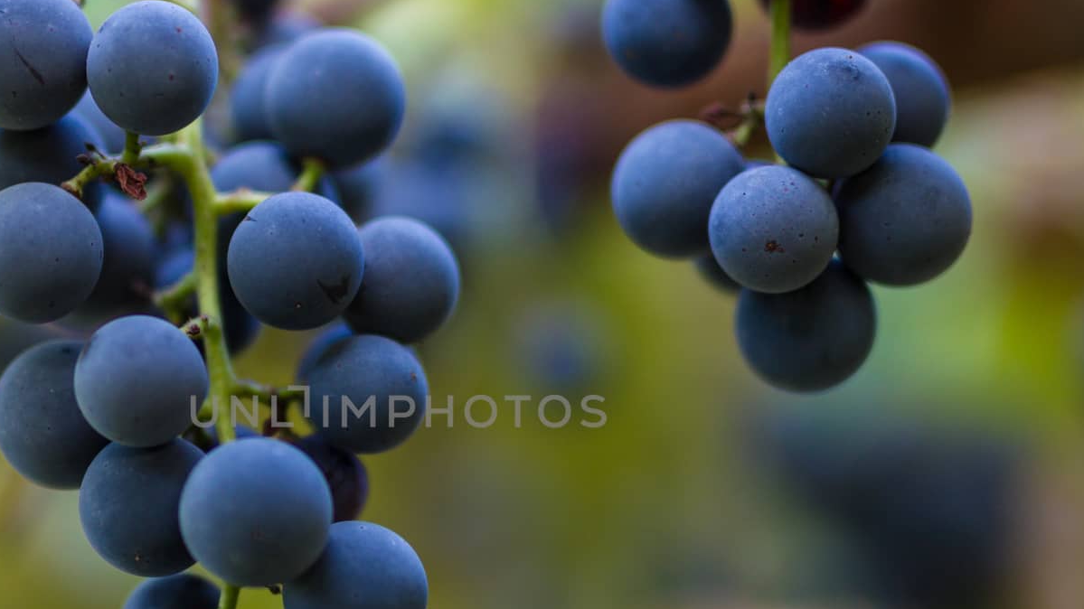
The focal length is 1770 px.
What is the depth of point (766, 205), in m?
0.196
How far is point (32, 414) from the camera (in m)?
0.195
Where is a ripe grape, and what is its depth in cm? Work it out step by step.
Pixel: (255, 512)
Edge pixels: (194, 472), (319, 554)
Size in the image = sqrt((319 - 194)^2 + (554 - 472)^2) = 149 px
Real size ≈ 1.5 cm
Depth = focal length * real size / size in the image = 1770 * 1.5 / 149 = 17.8 cm
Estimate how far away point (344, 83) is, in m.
0.215
